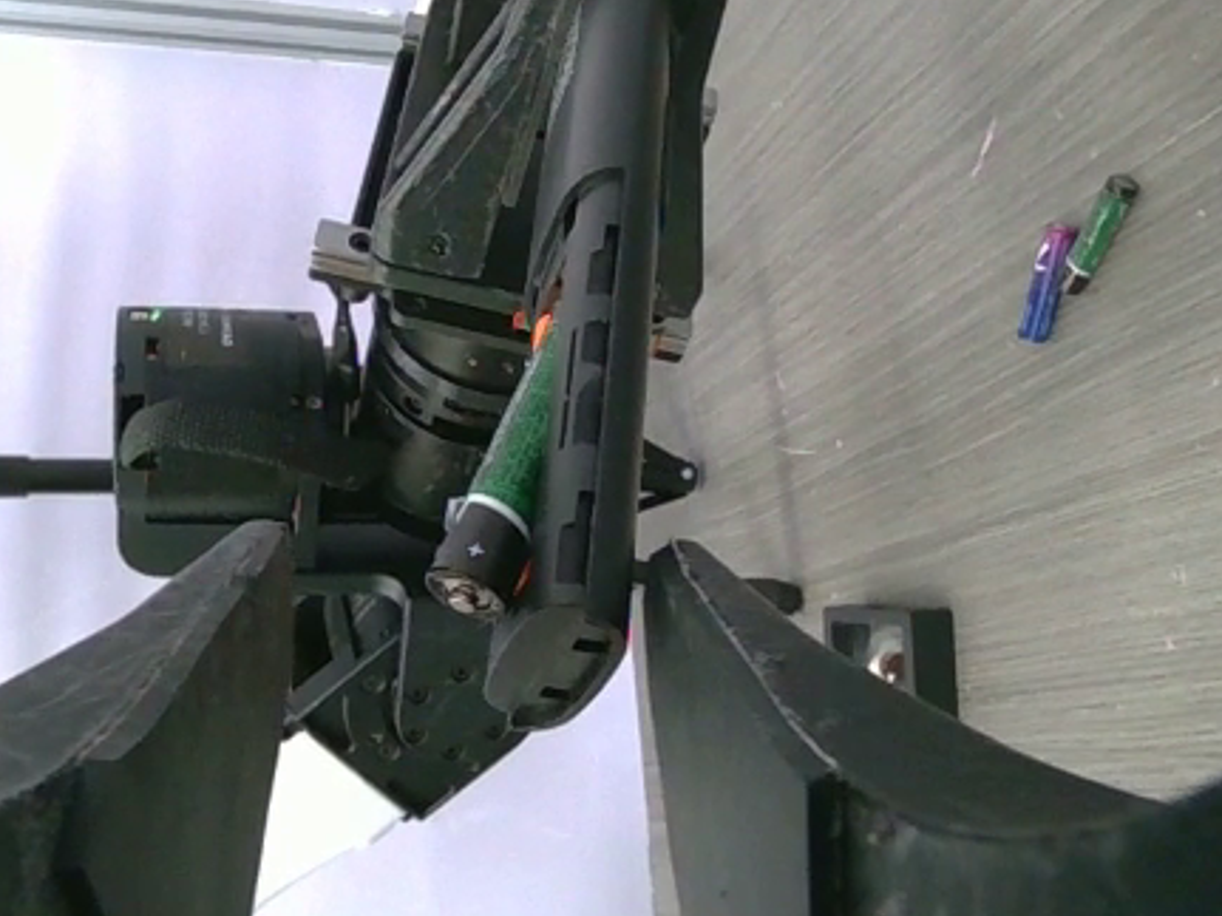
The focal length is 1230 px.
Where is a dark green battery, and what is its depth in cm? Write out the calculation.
Position in the image: (511, 458)
Edge pixels: (463, 613), (553, 342)
Span in the image = sqrt((553 - 463)**2 + (613 - 342)**2) = 286 px
True span ~ 3.5 cm
Distance = focal length * true span / span in the image = 1230 * 3.5 / 286 = 15.1 cm
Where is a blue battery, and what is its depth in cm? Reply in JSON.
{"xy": [1041, 285], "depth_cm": 44.0}
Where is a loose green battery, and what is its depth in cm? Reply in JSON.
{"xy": [1104, 228], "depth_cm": 41.4}
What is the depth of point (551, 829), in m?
0.888
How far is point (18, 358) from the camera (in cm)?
86.9
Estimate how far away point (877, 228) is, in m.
0.557
